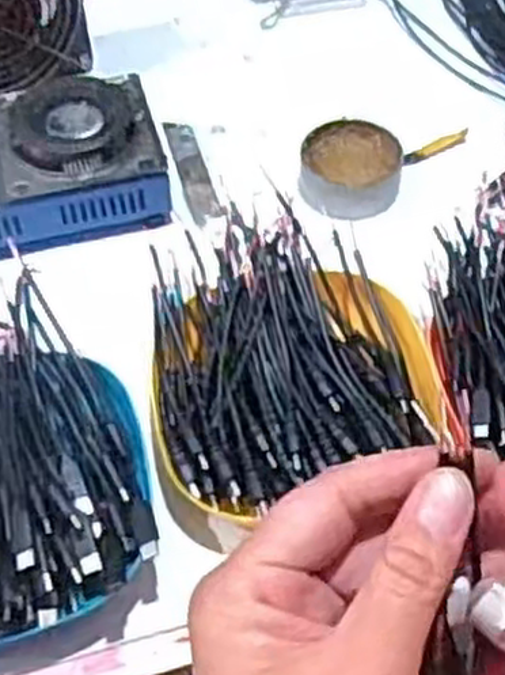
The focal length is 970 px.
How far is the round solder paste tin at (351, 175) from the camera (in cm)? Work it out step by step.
Opposite edges: (299, 167), (403, 167)
Physical size ≈ 6.5 cm
Size in pixels = 403 − 299 = 104 px
Depth = focal length × physical size / size in pixels = 970 × 6.5 / 104 = 60.6 cm
